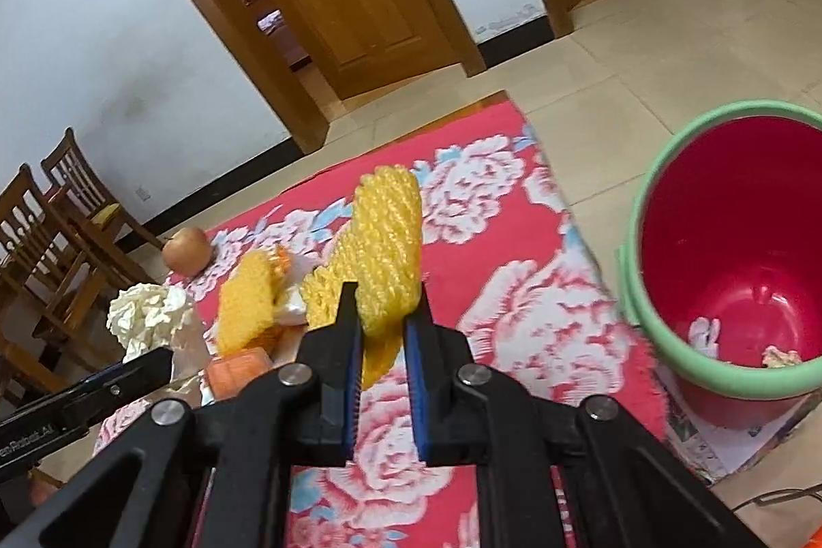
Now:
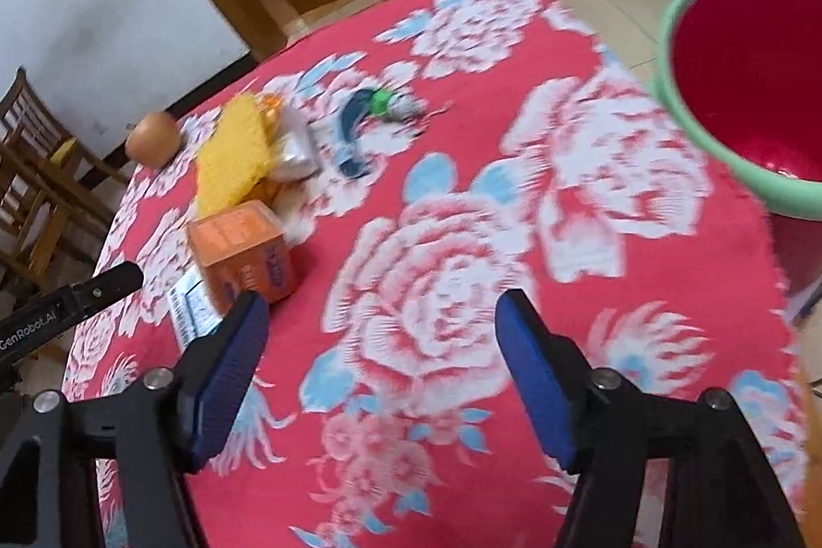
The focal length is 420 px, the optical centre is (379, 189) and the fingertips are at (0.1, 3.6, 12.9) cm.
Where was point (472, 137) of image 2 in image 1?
[439, 311]
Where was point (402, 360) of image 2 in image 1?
[353, 488]
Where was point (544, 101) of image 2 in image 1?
[502, 284]
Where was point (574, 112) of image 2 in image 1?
[524, 299]
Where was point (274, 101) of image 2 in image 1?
[283, 257]
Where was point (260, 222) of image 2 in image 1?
[260, 370]
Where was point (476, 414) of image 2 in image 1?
[395, 534]
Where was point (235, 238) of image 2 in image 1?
[240, 381]
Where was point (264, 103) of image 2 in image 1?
[275, 254]
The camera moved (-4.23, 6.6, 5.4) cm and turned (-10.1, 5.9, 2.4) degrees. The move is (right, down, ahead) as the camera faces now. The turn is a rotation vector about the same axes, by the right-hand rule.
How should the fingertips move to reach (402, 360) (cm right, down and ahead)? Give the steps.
In image 1: (353, 488)
Lens distortion: significant, but it mostly cancels in the depth
With the camera's turn undone = (353, 488) rotated by (10.1, -5.9, -2.4) degrees = (324, 392)
Shift in x = 324 - 402 = -78 px
Pixels from centre = 324 - 379 = -55 px
Depth = (focal length × move right - pixels from centre × move ahead) / shift = (420 × (-4.23) - (-55) × 5.4) / (-78) = (-1776.6 - (-297)) / (-78) = -1479.6 / (-78) = 19.0 cm
Right of the camera ≈ 1.1 cm
Down from the camera ≈ 8.3 cm
From the fingertips = (right, down, depth) - fingertips = (1.1, 8.3, 19.0) - (0.1, 3.6, 12.9) = (1.0, 4.7, 6.1) cm
Between the fingers? no
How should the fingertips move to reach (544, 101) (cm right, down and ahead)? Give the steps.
In image 1: (502, 284)
Lens distortion: too large to triangulate
Depth by eye ≈ 23.7 cm
Right of the camera ≈ 10.0 cm
Down from the camera ≈ -5.3 cm
From the fingertips = (right, down, depth) - fingertips = (10.0, -5.3, 23.7) - (0.1, 3.6, 12.9) = (9.9, -8.9, 10.8) cm
Between the fingers? no
